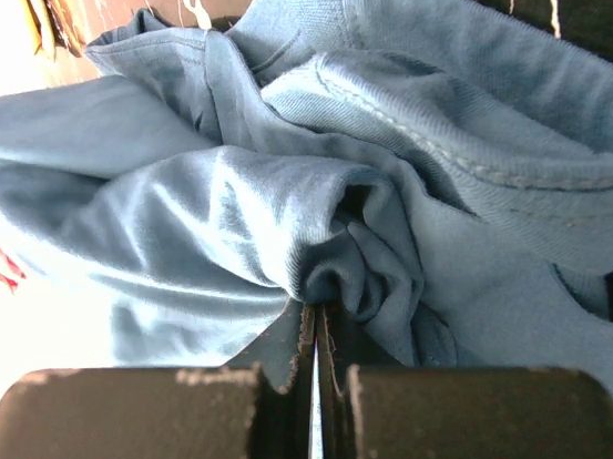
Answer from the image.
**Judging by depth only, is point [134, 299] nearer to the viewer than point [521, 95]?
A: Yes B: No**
B: No

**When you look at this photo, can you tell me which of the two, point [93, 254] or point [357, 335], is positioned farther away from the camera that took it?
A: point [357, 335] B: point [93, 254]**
B: point [93, 254]

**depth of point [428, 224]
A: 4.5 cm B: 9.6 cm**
B: 9.6 cm

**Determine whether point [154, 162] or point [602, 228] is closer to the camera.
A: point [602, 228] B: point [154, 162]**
A: point [602, 228]

